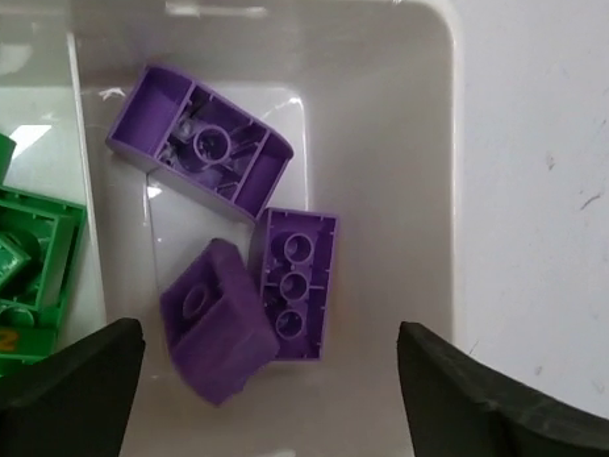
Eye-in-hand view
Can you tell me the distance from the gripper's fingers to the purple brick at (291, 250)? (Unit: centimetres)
Approximately 7.6 centimetres.
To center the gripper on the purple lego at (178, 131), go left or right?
Left, I think.
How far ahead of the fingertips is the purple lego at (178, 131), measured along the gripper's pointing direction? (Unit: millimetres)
I'd say 68 millimetres.
